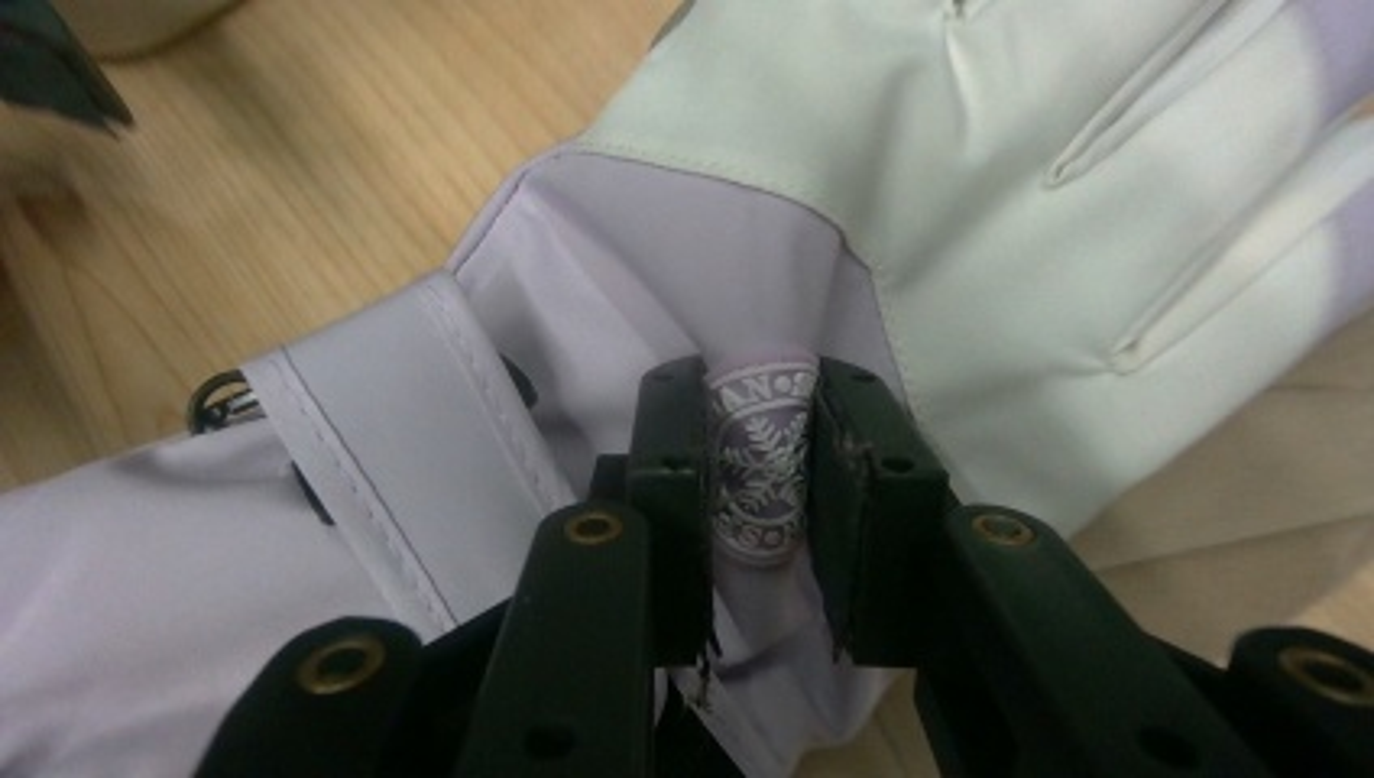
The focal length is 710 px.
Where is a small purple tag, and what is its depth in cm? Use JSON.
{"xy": [759, 393], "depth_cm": 10.0}
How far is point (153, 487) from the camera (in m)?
0.14
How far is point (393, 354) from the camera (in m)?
0.10
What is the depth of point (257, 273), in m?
0.18
